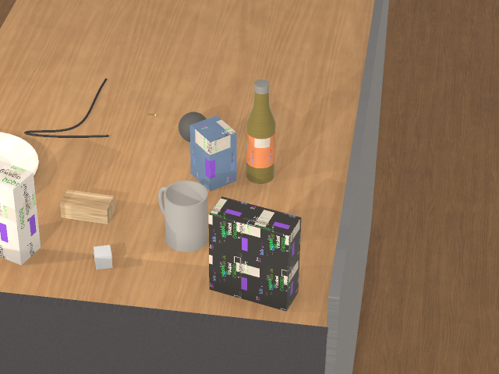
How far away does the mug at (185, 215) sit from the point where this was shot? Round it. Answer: 9 feet
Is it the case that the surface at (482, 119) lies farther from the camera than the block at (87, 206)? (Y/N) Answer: Y
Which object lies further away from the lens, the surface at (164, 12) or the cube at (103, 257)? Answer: The surface at (164, 12)
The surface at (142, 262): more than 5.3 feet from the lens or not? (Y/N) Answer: Y
